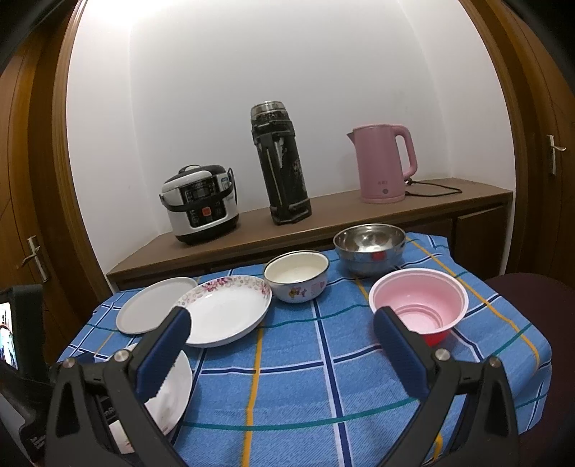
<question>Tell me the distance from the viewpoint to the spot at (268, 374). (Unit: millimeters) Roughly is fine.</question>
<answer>approx. 215 millimetres</answer>
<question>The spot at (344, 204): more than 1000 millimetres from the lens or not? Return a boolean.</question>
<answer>false</answer>
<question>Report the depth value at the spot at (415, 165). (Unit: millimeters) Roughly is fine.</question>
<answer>approx. 544 millimetres</answer>
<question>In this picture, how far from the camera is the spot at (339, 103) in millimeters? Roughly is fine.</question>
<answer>approx. 720 millimetres</answer>
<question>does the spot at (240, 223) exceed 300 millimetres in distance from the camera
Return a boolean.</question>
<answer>true</answer>
